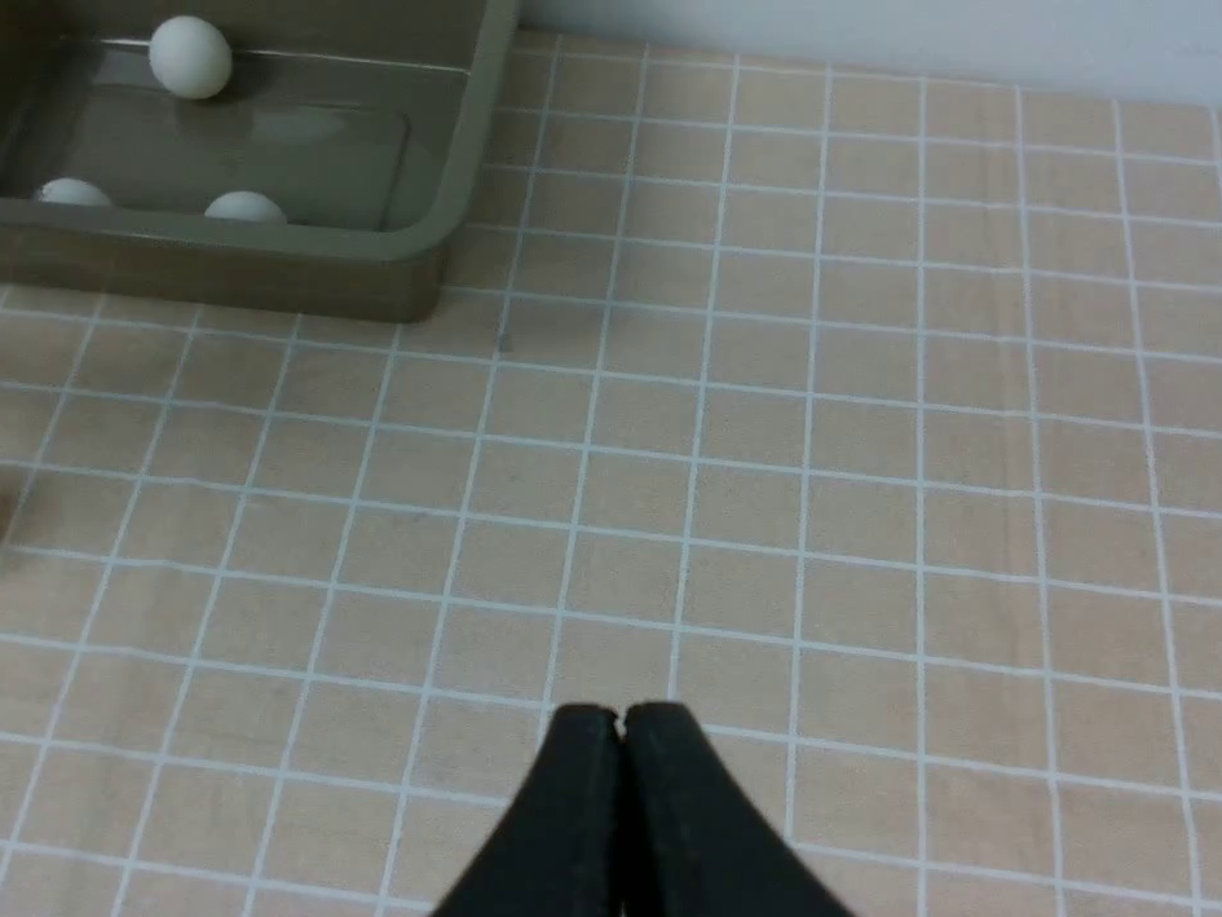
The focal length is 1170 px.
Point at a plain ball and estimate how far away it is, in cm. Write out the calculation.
Pixel: (190, 56)
Opposite edges: (149, 57), (232, 57)
Size in pixels = 232 - 149 = 83 px
True size: about 4.1 cm
Depth = focal length * true size / size in pixels = 1170 * 4.1 / 83 = 57.8 cm
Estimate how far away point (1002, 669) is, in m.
0.462
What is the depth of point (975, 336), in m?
0.537
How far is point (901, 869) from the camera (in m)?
0.429
